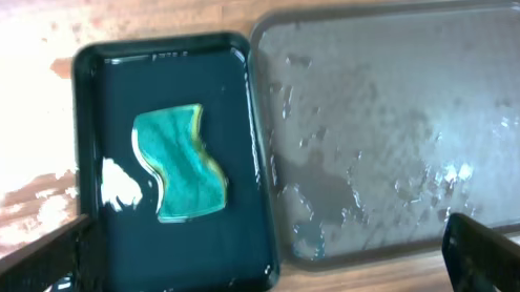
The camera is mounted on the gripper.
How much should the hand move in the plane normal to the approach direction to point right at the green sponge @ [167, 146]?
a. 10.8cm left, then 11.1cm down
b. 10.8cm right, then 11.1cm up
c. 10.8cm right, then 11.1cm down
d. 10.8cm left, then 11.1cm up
a
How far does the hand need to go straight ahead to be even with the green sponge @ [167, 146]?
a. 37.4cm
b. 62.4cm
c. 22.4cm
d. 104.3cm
c
